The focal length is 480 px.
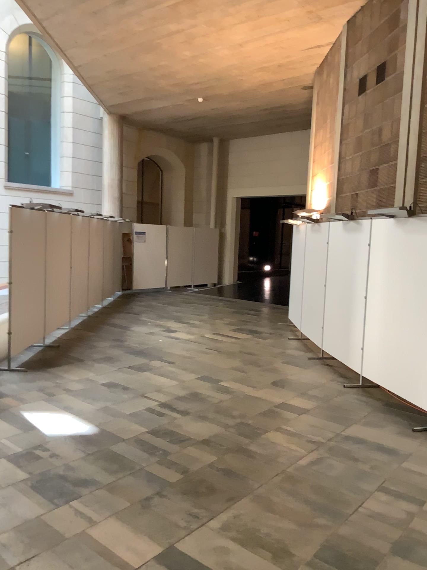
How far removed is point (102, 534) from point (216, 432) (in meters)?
1.54

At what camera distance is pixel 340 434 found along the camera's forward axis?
4113mm

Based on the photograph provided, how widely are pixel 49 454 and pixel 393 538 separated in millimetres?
2400

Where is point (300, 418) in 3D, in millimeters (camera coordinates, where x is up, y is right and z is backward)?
(-1296, 813, -4422)

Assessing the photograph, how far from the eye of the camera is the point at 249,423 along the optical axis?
427 centimetres

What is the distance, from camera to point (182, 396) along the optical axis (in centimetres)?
485

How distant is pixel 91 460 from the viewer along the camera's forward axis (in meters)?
3.47

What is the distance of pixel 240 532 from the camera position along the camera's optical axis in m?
2.73

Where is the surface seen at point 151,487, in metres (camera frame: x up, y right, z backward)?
(-1.37, -0.40, -3.14)

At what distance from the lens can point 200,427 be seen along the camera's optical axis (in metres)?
4.12

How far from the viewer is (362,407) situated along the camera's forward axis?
4.78m

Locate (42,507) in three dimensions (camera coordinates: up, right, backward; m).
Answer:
(-1.38, -1.03, -2.87)

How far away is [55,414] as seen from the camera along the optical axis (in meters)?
4.28

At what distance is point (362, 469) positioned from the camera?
11.5 ft
